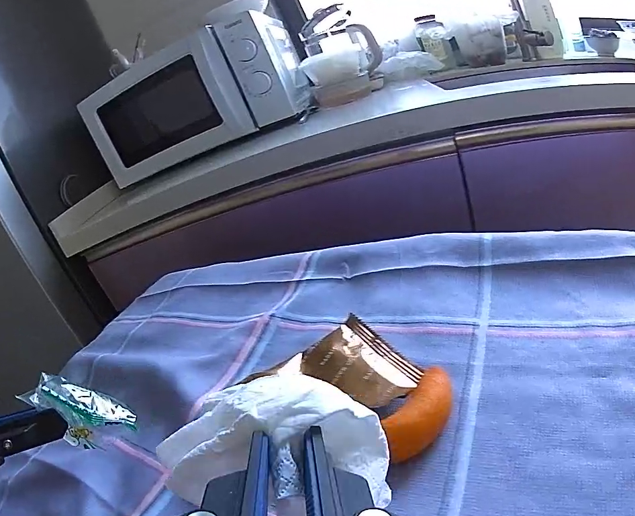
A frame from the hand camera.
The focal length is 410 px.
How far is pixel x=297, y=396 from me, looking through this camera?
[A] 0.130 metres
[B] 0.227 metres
A

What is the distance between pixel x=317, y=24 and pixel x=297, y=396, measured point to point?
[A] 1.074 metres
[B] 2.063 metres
A

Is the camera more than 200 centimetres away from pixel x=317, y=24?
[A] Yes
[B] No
B

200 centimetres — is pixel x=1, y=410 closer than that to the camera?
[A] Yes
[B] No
A

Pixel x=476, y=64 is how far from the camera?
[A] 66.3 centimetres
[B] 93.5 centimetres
B

